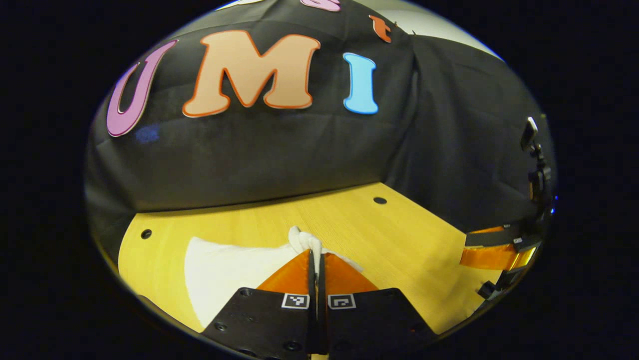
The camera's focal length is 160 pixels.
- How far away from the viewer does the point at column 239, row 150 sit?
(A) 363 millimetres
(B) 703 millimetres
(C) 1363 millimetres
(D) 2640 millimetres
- (A)
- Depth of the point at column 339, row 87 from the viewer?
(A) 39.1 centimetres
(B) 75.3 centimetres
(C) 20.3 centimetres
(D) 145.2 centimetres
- (A)
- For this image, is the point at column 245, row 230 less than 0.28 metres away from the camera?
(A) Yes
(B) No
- (B)
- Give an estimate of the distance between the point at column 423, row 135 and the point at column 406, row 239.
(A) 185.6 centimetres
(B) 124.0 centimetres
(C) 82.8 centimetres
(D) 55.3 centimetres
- (D)
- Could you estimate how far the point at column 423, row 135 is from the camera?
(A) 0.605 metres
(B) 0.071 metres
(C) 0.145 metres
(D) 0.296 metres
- (A)
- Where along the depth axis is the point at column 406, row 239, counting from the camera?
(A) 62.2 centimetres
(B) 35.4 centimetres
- (B)
